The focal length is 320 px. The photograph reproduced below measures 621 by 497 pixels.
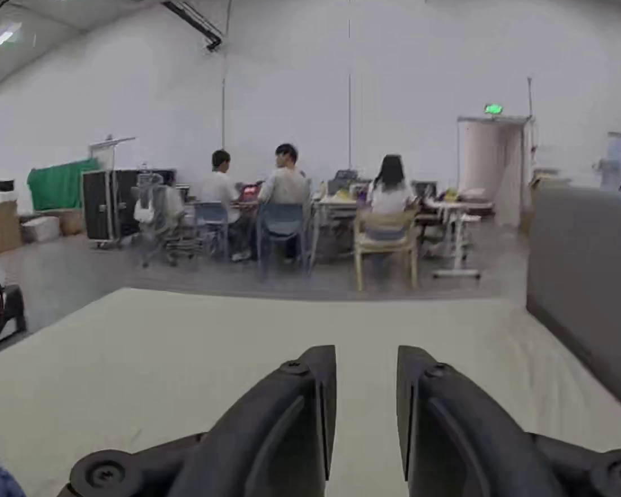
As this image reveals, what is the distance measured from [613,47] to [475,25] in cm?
363.0

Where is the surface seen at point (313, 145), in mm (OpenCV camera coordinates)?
(16, -1906, 5794)

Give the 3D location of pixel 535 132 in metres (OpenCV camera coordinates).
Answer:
(4.325, -2.220, 4.895)

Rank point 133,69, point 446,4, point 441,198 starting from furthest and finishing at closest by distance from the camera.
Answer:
point 133,69, point 446,4, point 441,198

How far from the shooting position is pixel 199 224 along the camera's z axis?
3.542m

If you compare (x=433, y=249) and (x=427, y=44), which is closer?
(x=433, y=249)

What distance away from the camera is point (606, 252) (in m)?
0.601

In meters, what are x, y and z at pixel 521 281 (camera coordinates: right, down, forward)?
(2.070, 0.375, 2.706)

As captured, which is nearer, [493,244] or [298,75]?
[493,244]

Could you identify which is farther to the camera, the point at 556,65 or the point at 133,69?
the point at 133,69

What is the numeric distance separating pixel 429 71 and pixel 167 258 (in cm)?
544.5

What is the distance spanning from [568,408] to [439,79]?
601.8cm

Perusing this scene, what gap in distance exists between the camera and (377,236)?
2.850m

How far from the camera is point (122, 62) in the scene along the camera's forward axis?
242.94 inches

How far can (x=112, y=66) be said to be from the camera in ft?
20.461

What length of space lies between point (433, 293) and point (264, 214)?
1.750 m

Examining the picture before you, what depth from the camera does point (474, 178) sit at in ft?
18.712

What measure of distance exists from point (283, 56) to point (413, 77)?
8.413ft

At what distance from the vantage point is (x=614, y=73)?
4.061 m

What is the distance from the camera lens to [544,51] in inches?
173.70

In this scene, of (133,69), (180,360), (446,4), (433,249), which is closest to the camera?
(180,360)

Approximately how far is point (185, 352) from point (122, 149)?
7.419 meters

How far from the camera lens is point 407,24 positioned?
4915 millimetres
